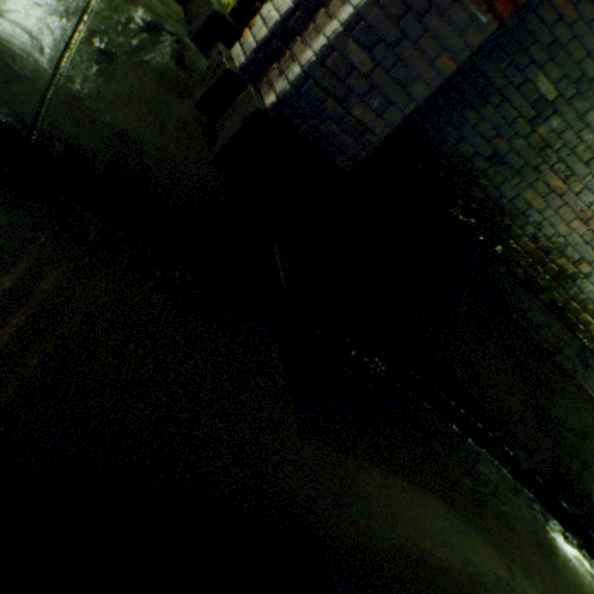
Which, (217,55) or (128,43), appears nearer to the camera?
(128,43)

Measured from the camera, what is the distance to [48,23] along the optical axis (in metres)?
2.31

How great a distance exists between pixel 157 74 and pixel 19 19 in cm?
70

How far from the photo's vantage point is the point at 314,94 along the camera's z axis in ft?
9.03

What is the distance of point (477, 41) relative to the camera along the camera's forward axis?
2749 millimetres

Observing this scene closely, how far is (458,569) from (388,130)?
6.99ft

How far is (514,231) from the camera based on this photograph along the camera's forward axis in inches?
170

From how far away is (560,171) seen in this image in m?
4.05

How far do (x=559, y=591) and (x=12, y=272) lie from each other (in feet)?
9.66

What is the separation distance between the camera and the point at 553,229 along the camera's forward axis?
4307 mm

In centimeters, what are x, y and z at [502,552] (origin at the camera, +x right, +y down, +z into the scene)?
(96, 118, 276)

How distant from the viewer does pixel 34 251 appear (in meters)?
1.73

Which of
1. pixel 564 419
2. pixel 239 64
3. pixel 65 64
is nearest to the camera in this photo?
pixel 65 64

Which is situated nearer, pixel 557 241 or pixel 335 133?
pixel 335 133

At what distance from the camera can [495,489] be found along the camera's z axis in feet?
10.5

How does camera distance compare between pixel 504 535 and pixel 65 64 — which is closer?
pixel 65 64

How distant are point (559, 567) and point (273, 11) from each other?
132 inches

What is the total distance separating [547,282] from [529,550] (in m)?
2.25

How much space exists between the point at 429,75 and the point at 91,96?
1.72 m

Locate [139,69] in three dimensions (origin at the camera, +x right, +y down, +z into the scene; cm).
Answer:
(-80, -116, 263)

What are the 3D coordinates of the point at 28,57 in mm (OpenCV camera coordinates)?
(-1120, -1003, 2136)

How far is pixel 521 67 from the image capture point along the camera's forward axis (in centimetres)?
358

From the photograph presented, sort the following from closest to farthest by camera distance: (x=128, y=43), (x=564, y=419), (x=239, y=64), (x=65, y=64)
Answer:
(x=65, y=64) → (x=128, y=43) → (x=239, y=64) → (x=564, y=419)
